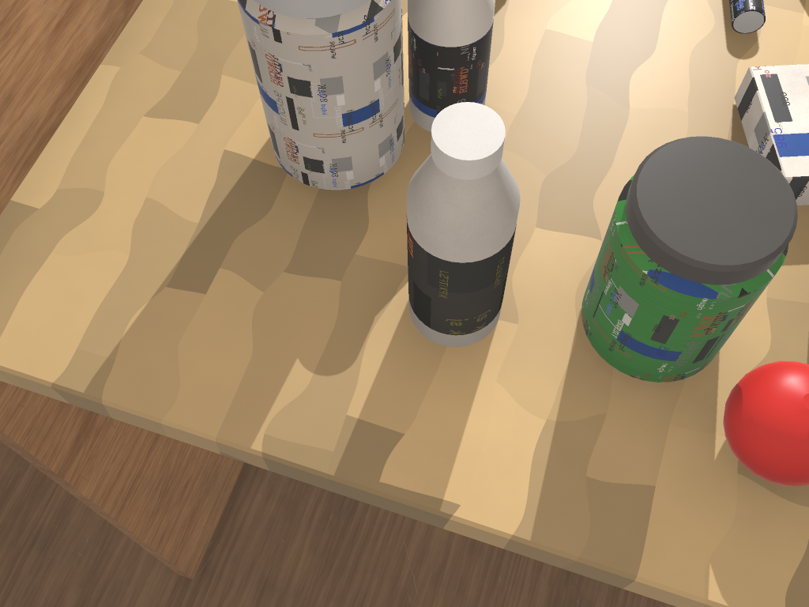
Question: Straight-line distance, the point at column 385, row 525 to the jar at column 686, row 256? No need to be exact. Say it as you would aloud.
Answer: Eight hundred thirteen millimetres.

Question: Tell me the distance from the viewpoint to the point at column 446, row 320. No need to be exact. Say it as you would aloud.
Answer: Four hundred forty-two millimetres.

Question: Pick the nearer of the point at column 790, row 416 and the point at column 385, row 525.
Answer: The point at column 790, row 416.

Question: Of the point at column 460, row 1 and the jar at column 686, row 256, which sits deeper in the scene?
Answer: The point at column 460, row 1.

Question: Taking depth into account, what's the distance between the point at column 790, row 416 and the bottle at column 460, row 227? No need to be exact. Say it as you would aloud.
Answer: One hundred seventy-five millimetres.

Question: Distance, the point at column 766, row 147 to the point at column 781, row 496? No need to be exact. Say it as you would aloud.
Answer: Two hundred four millimetres.

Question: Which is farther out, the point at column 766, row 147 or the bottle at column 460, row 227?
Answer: The point at column 766, row 147.

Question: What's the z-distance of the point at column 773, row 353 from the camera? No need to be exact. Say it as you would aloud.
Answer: Four hundred sixty-four millimetres.

